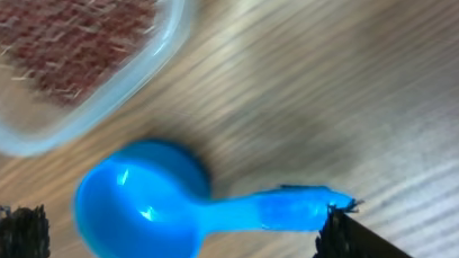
To center the gripper on the small blue scoop, go left or right? left
I'd like the distance from the camera to the small blue scoop. 10.1 inches
